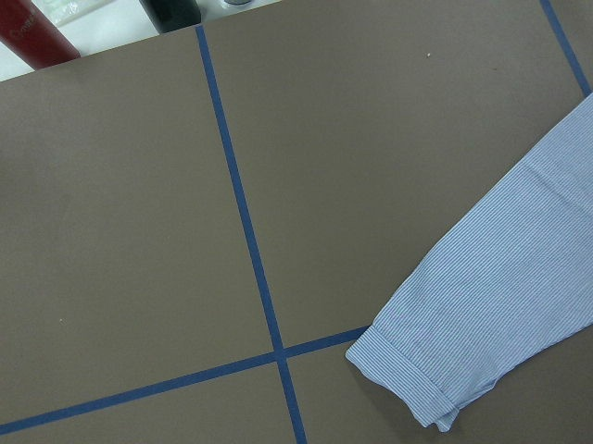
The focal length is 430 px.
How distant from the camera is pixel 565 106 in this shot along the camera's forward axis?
47.5 cm

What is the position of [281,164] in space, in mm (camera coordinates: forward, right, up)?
(482, -18, 68)

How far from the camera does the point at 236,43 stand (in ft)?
1.698

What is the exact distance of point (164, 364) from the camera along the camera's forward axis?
1.459ft

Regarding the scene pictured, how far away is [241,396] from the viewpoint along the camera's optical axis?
434 mm

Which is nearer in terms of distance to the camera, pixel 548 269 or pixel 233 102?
pixel 548 269

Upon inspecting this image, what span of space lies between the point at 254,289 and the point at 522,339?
272 millimetres

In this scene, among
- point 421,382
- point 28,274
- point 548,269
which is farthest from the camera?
point 28,274

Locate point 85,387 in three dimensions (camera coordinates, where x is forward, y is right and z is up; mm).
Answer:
(445, -219, -169)

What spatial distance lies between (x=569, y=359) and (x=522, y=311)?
6.2 cm

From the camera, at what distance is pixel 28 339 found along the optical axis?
0.459 m

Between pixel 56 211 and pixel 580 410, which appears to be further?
pixel 56 211

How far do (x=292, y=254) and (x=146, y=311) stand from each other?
0.543 ft

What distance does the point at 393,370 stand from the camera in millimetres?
416

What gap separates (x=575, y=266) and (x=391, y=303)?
19.2 centimetres

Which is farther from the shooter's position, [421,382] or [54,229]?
[54,229]

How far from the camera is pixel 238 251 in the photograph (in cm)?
46.4

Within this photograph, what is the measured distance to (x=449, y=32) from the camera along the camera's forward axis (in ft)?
1.645

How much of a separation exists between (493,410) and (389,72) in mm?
374

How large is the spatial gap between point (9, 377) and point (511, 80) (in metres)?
0.635

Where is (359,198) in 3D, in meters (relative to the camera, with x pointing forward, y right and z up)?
(0.468, 0.068, 0.028)

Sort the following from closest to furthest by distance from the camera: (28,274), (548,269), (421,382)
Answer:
1. (421,382)
2. (548,269)
3. (28,274)

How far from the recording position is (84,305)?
1.519 ft
